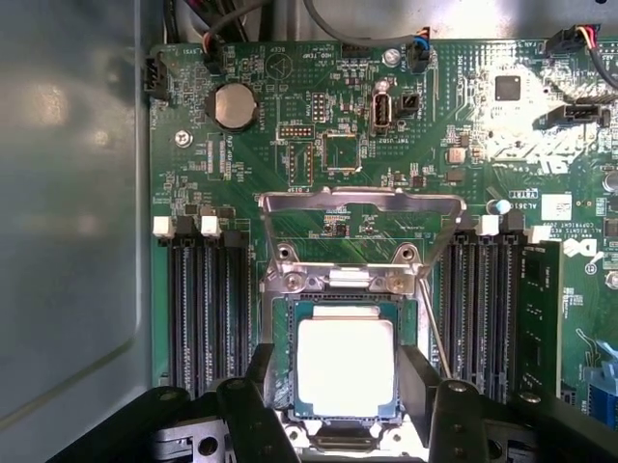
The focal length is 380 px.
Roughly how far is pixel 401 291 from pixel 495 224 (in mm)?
48

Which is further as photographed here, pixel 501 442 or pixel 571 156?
pixel 571 156

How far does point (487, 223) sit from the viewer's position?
0.151 m

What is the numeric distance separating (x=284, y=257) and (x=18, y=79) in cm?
11.2

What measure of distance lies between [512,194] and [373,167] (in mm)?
64

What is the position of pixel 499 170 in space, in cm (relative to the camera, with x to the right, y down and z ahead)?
(8.6, -2.9, 16.9)

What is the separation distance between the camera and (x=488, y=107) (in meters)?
0.169

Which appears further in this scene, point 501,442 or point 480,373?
point 480,373

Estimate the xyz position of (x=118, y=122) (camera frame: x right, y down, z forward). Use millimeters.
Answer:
(-78, -46, 154)

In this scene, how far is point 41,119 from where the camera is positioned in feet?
0.365

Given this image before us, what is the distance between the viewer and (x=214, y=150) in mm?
175

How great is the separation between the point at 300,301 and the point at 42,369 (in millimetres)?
96

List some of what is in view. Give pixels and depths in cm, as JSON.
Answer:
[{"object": "motherboard", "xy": [290, 146], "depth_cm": 17.3}]

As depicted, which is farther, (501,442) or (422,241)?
(422,241)

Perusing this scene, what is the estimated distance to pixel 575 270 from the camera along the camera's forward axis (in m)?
0.170

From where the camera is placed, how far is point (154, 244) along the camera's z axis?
175 millimetres

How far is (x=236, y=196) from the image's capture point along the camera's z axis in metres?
0.175

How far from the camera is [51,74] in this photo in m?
0.115
